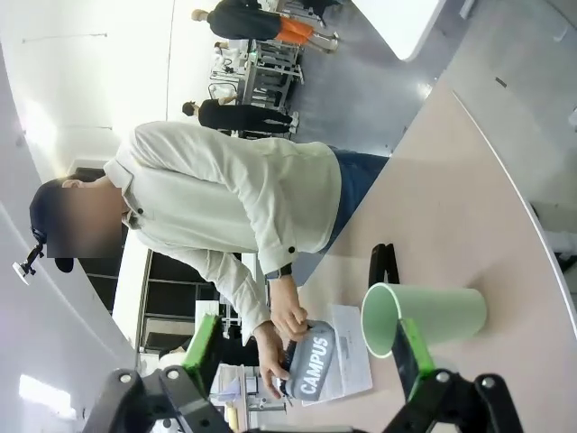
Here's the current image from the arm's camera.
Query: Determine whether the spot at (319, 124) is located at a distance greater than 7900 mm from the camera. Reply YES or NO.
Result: NO
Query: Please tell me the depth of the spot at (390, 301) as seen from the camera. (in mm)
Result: The spot at (390, 301) sits 393 mm from the camera.
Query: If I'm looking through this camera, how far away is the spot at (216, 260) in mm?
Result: The spot at (216, 260) appears at a camera distance of 968 mm.
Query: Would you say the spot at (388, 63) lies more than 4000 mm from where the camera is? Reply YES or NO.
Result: NO
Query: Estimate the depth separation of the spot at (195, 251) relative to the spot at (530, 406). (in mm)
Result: The depth of the spot at (195, 251) exceeds that of the spot at (530, 406) by 695 mm.
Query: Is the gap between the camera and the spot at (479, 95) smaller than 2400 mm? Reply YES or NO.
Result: YES
